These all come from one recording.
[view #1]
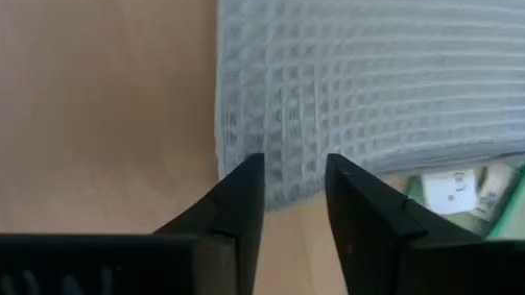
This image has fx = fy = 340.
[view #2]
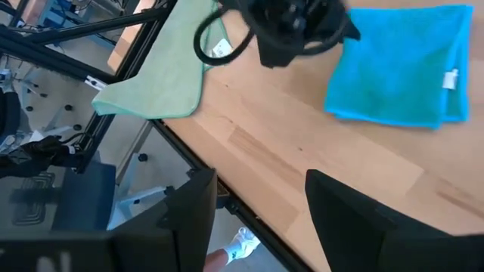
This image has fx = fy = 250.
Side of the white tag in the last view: right.
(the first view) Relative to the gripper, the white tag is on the right.
